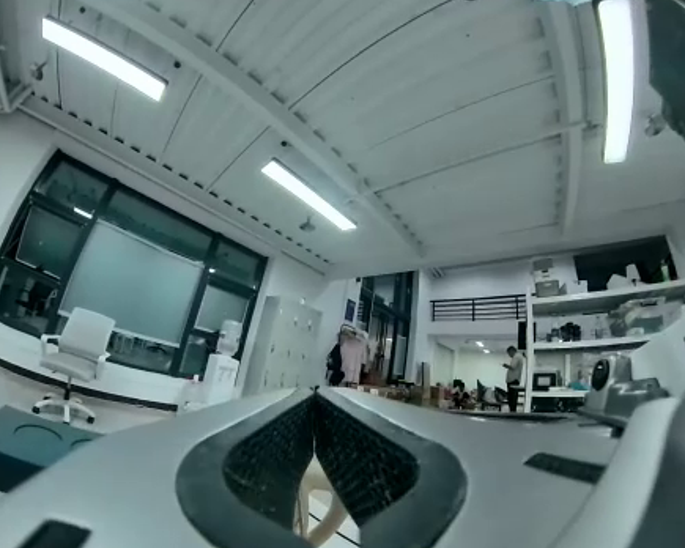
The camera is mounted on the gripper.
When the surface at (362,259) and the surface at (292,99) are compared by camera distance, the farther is the surface at (362,259).
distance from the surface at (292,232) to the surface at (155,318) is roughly 2.43 m
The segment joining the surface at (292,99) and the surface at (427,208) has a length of 1.87 m.
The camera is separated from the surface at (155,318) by 2.56 m.
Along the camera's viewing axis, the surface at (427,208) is 2.70 m out.
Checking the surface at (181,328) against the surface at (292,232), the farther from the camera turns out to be the surface at (292,232).
